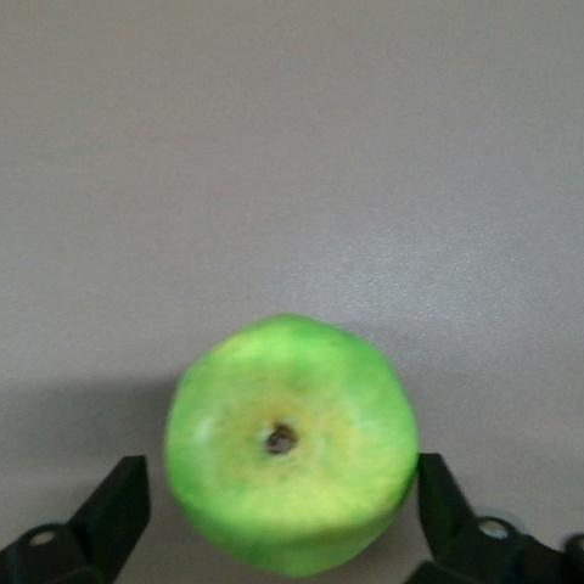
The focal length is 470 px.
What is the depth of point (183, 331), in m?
0.183
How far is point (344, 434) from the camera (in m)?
0.126
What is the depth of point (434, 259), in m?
0.186
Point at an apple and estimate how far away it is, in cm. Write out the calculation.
Position in the image: (292, 456)
Edges: (227, 339), (356, 553)
Apparent span = sqrt((356 - 227)^2 + (553 - 339)^2) = 250 px
Actual span ≈ 6.8 cm
Distance = focal length * actual span / apparent span = 470 * 6.8 / 250 = 12.8 cm
